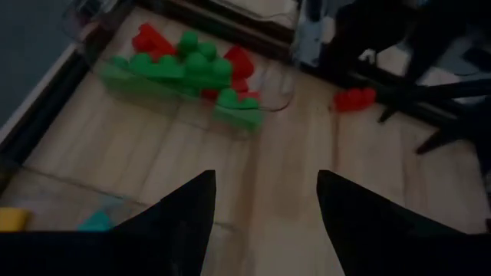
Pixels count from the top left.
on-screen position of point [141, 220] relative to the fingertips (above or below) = below
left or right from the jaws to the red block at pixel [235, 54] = left
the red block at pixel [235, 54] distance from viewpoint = 359 mm
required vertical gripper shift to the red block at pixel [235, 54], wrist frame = 49 mm up
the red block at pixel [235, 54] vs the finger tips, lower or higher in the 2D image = higher
